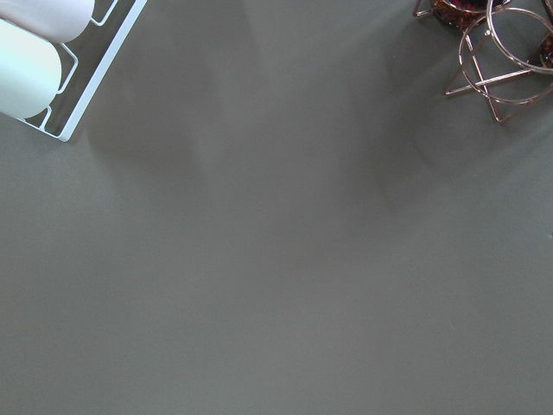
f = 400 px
Operator: The spot at pixel (73, 291) is how far from the camera?
a: 675 millimetres
b: 412 millimetres
Robot: b: 412 millimetres
Operator: Quick one: the spot at pixel (489, 398) or the spot at pixel (219, 52), which is farther out from the camera?
a: the spot at pixel (219, 52)
b: the spot at pixel (489, 398)
Robot: a: the spot at pixel (219, 52)
Operator: distance the spot at pixel (528, 113) and the spot at pixel (352, 368)
a: 300 millimetres
b: 1183 millimetres
c: 596 millimetres
Robot: a: 300 millimetres
Operator: What is the distance between the camera and the spot at pixel (192, 111)?
a: 129 millimetres
b: 234 millimetres
c: 426 millimetres
Robot: c: 426 millimetres
Operator: Camera distance of the spot at pixel (528, 113)?
a: 392 millimetres
b: 186 millimetres
c: 88 millimetres
d: 830 millimetres
Robot: a: 392 millimetres
Operator: Say the depth of the spot at pixel (79, 328).
a: 799 millimetres
b: 207 millimetres
c: 406 millimetres
d: 1569 millimetres
Robot: c: 406 millimetres
Operator: Tell me if the spot at pixel (352, 368) is nearer to the camera than 800 millimetres.
a: Yes
b: No
Robot: a: Yes
Operator: Find the distance between the spot at pixel (489, 398) and the spot at pixel (219, 52).
a: 429 millimetres
b: 917 millimetres
Robot: a: 429 millimetres
